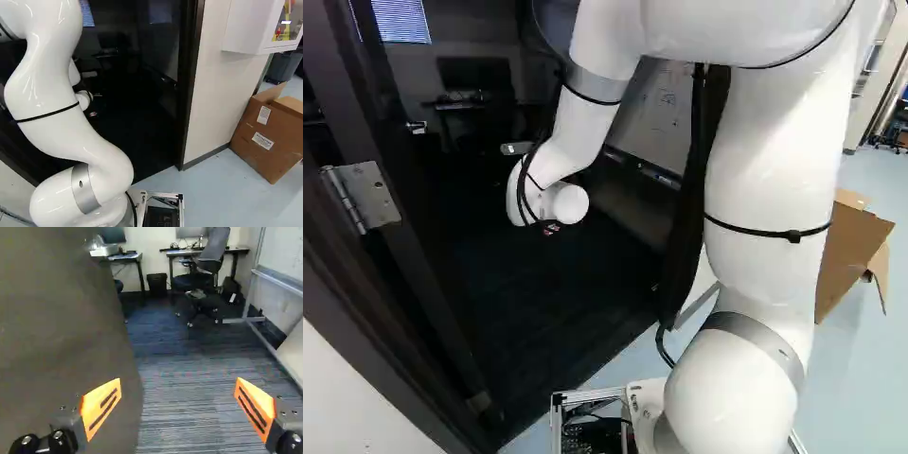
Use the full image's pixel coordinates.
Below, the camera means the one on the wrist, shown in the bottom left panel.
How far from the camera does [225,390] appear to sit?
112.3cm

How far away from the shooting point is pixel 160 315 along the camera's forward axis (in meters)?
2.345

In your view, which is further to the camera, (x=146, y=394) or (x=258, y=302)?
(x=258, y=302)

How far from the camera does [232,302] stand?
2.403 metres

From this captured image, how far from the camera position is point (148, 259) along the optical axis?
9.216 feet

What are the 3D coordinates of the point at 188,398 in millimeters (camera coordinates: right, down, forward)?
(284, 446, 1130)

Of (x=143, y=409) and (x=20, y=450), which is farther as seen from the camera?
(x=143, y=409)

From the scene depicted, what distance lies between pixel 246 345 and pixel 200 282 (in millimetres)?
890

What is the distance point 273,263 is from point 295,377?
38.27 inches

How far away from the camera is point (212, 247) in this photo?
67.74 inches

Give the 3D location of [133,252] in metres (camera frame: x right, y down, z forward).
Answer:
(-0.284, -1.505, 2.748)

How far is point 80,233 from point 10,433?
0.546 m

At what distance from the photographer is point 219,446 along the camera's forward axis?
0.833 m

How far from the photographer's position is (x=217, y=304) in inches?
94.56

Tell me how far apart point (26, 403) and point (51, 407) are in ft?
0.211

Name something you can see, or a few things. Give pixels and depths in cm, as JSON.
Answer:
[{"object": "open door", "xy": [40, 327], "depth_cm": 35.2}]

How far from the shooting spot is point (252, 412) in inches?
5.08

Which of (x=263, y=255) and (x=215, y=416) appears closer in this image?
(x=215, y=416)
